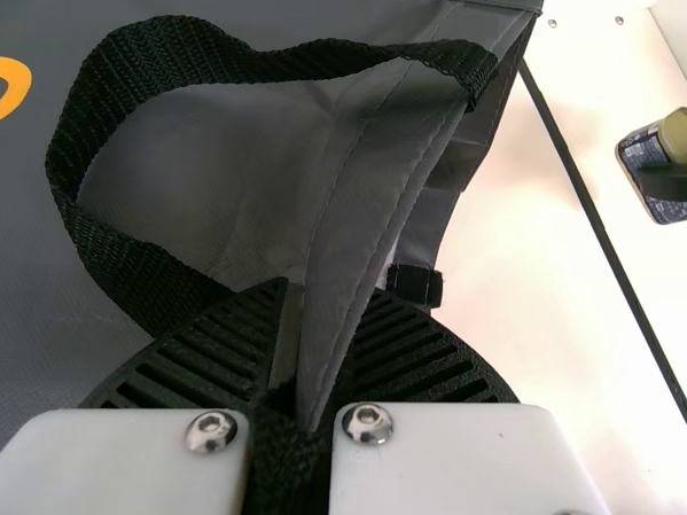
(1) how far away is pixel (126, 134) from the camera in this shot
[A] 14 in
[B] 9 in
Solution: B
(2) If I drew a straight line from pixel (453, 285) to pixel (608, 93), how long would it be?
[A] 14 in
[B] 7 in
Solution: A
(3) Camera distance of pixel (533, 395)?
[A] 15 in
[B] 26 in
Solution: A
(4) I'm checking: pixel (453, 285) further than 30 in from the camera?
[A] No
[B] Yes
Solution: A
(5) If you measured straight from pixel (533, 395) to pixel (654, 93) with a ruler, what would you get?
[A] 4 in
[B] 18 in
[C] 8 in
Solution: B
